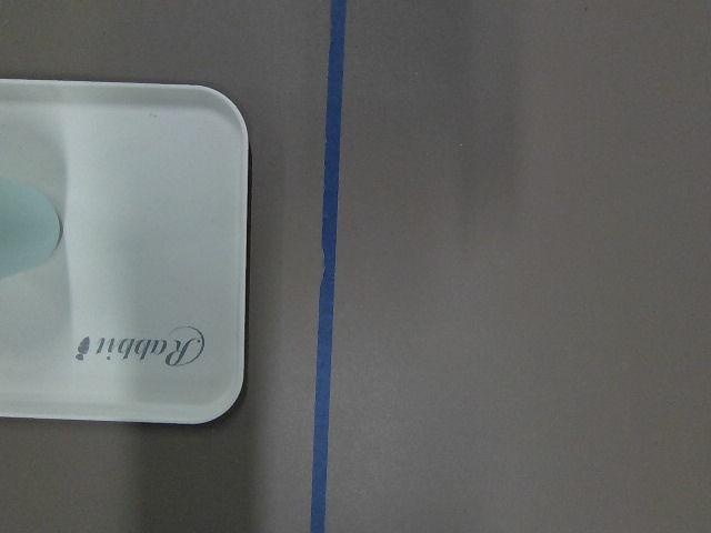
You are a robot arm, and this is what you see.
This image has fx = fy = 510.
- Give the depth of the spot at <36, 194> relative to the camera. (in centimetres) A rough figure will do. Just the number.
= 34
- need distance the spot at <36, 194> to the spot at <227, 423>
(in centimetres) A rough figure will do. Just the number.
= 20
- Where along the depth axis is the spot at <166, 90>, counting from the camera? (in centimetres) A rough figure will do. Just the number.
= 34
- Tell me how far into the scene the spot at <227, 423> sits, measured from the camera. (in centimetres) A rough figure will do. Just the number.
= 36
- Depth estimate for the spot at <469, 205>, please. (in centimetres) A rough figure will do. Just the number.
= 35
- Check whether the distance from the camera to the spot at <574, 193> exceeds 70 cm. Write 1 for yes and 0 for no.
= 0
